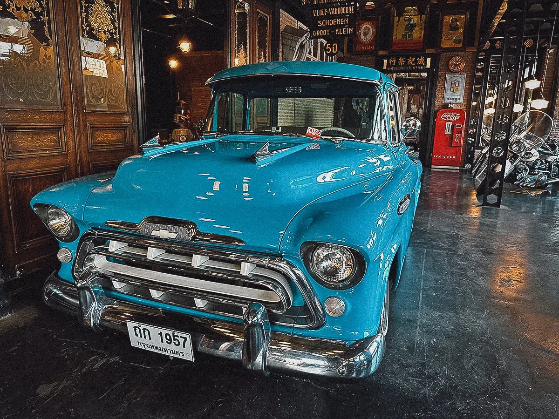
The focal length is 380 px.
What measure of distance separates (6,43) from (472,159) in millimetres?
11488

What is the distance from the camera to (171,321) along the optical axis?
5.66 ft

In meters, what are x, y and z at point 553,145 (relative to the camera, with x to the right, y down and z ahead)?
(5.86, -1.38, 8.21)

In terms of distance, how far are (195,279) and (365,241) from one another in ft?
2.59

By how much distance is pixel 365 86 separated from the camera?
2.71 meters

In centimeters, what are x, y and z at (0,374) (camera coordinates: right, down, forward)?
(-152, 90, 209)

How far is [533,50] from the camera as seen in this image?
13664mm

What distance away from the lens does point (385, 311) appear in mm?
2023

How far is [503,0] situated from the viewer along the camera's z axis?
7125mm

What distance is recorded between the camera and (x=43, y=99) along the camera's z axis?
10.8 feet

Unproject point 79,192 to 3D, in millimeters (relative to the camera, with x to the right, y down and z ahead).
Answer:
(-1063, -88, 2043)

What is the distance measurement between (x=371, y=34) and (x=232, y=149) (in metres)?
11.3

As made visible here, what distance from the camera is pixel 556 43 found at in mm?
13383

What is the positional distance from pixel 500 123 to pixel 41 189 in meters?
6.69

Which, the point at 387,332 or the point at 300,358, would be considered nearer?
the point at 300,358

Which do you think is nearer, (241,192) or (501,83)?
(241,192)

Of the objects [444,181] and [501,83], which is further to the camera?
[444,181]

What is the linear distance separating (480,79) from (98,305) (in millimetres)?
16994

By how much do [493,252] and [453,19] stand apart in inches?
371

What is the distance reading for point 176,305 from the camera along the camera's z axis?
1.80 meters

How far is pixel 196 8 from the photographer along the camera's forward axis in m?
6.70

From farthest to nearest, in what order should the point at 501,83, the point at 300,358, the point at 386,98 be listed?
the point at 501,83 > the point at 386,98 > the point at 300,358

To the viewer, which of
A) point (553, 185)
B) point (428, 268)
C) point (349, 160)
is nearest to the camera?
point (349, 160)
